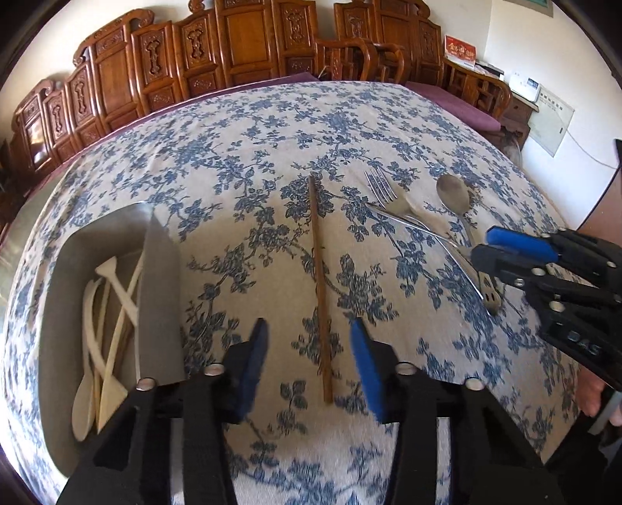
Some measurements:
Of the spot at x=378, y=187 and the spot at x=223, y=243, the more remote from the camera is the spot at x=378, y=187.
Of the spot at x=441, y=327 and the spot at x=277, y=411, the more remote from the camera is the spot at x=441, y=327.
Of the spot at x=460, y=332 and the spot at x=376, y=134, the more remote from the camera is the spot at x=376, y=134.
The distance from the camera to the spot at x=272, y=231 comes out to 0.20m.
